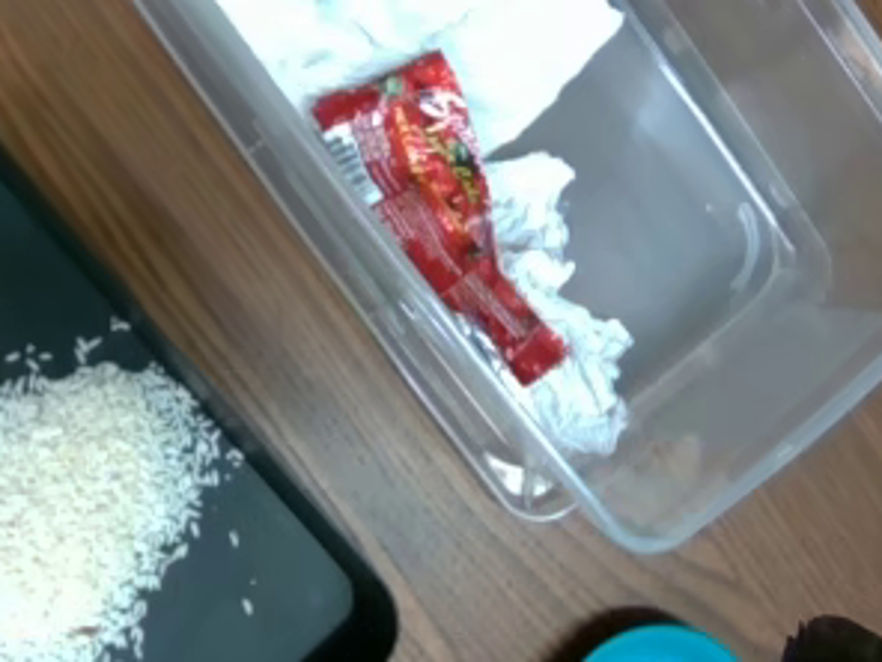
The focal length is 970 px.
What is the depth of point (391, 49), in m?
0.390
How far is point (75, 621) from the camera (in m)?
0.388
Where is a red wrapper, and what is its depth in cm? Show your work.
Pixel: (400, 135)
Opposite edges: (378, 81), (500, 356)
Size in pixels = √((500 - 378)² + (356 - 81)²) = 301 px
Actual size ≈ 11.8 cm
Depth = focal length · actual size / size in pixels = 970 · 11.8 / 301 = 38.0 cm
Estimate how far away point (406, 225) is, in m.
0.373
